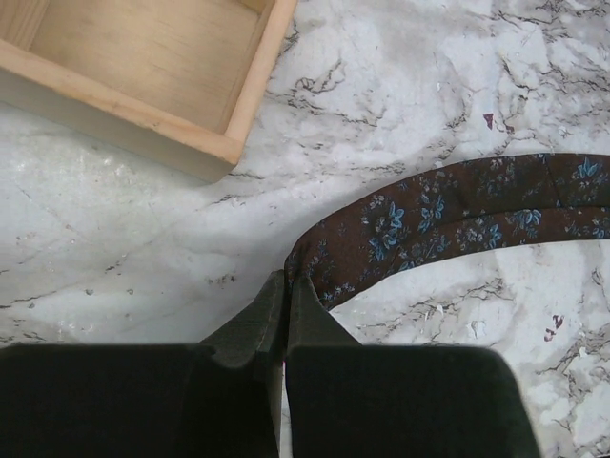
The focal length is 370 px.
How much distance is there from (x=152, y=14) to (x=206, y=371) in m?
0.157

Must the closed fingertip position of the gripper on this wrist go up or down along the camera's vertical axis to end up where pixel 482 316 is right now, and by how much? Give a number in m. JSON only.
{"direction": "down", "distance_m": 0.029}

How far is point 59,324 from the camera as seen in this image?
140 mm

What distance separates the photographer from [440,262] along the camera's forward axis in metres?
0.204

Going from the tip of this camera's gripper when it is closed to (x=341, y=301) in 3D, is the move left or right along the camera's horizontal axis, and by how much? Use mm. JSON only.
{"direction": "right", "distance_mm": 22}

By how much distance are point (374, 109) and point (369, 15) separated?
47 millimetres

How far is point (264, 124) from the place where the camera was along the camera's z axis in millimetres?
167

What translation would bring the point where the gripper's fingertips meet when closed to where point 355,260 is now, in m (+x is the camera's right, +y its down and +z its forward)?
(0.029, -0.006, 0.024)

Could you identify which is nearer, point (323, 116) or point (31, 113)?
point (31, 113)

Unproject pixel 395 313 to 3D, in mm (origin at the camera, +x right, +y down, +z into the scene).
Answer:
(45, 41, 194)

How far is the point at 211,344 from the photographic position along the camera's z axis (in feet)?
0.253

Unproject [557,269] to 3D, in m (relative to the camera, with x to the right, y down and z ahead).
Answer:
(0.159, 0.023, 0.237)

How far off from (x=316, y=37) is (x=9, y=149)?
135 mm

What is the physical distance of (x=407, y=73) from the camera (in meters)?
0.194

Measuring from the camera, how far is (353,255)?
0.172 m

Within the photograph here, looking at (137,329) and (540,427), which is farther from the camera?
(540,427)

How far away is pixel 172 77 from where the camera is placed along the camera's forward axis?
0.151 metres

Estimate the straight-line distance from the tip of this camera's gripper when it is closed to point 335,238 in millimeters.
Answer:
32

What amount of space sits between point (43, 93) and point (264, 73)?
0.061 meters

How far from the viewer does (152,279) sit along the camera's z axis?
15.2 cm

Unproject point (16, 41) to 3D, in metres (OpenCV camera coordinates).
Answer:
(-0.098, -0.065, 0.125)

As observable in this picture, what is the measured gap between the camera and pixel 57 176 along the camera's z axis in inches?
5.48

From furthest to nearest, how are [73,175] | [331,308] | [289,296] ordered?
[331,308]
[73,175]
[289,296]

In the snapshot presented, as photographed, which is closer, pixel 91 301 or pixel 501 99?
pixel 91 301

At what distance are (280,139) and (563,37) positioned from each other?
205 millimetres

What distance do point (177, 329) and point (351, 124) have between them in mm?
123

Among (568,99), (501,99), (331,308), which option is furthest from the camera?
(568,99)
